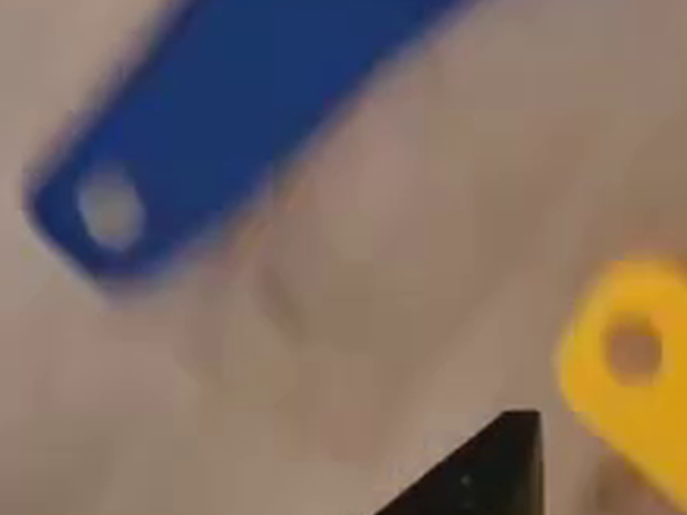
The depth of pixel (149, 303) is 20.4 cm.
Along the camera's viewing axis, pixel (534, 108) is 17.6 cm out.
Pixel (17, 255) sits 21.0 cm from the camera.
Comparing pixel (1, 80) and pixel (293, 26), the more distant object is pixel (1, 80).
Pixel (406, 412) and pixel (534, 108) are 6.2 cm apart.
In this image, the depth of pixel (95, 196) is roughly 19.1 cm.
